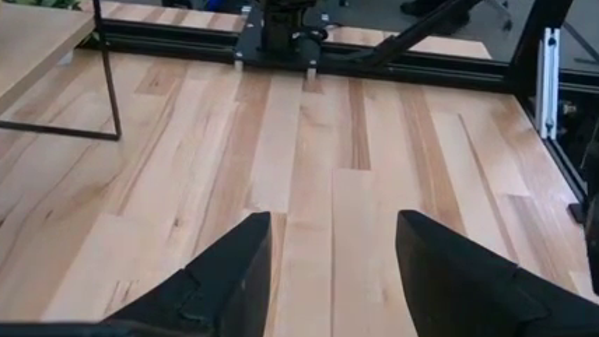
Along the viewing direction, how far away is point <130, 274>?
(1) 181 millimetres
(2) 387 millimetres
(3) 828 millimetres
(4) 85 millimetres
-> (2)
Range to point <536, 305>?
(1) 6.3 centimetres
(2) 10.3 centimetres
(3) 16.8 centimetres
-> (1)
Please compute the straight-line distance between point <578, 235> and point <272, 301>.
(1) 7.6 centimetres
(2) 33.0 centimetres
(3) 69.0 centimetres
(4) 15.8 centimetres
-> (2)
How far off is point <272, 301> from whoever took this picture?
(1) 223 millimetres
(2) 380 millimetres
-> (2)
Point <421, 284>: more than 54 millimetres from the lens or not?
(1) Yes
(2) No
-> (1)
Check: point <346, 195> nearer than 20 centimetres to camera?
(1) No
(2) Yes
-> (1)
